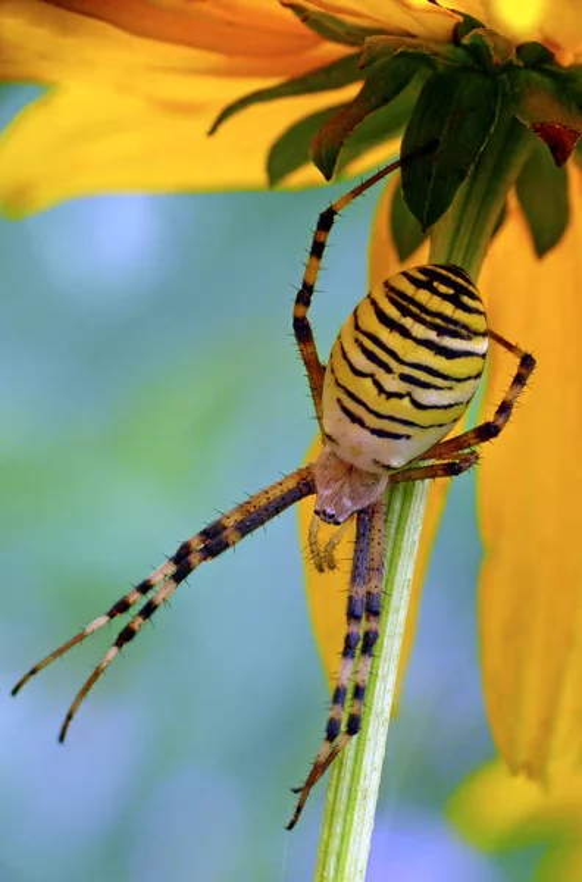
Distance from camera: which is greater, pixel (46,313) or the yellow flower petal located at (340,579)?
pixel (46,313)
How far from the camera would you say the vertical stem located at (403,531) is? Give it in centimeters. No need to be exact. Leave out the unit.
10
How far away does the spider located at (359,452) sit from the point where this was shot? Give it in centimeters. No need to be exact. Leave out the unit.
12
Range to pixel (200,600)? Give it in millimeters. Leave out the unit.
176
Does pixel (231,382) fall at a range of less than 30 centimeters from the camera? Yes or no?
Yes
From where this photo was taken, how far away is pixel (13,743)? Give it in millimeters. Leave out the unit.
170
